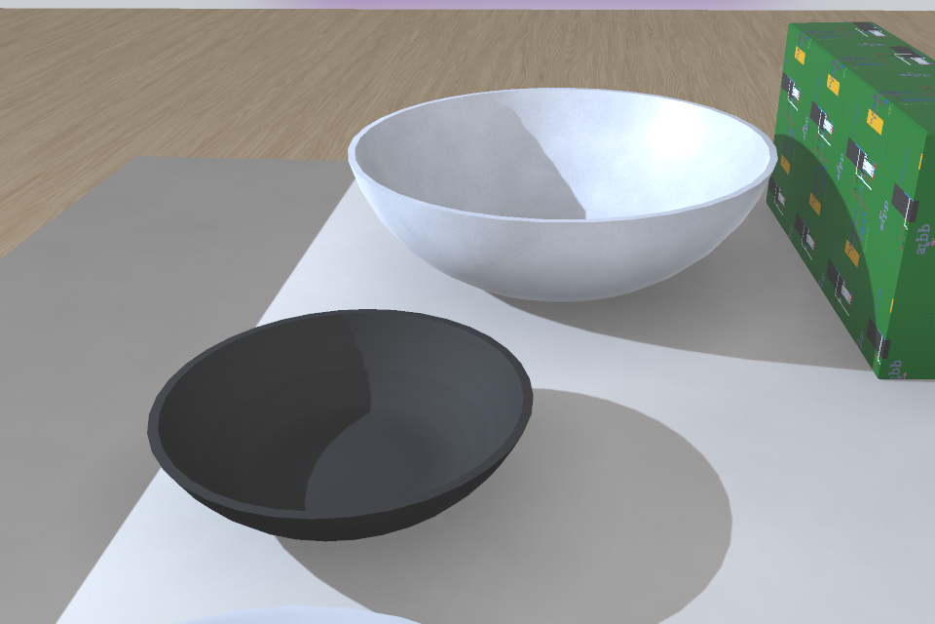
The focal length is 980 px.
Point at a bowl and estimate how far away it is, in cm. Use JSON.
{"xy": [561, 178], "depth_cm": 49.4}
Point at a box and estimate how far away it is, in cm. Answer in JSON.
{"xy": [862, 184], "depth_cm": 36.5}
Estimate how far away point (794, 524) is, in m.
0.283
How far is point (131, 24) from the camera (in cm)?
452.9
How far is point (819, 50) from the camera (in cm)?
41.6
